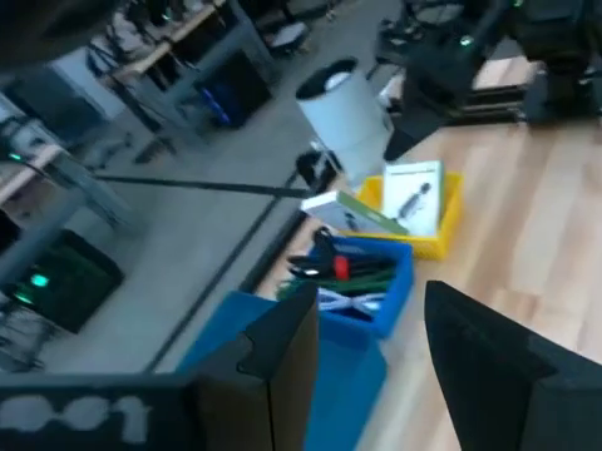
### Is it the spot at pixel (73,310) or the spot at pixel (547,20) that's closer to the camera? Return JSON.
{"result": "spot at pixel (547,20)"}

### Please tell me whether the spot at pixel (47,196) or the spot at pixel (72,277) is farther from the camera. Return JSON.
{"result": "spot at pixel (47,196)"}

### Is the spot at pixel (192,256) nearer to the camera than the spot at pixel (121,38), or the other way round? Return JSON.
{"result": "spot at pixel (192,256)"}

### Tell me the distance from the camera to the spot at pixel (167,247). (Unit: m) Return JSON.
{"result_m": 2.90}

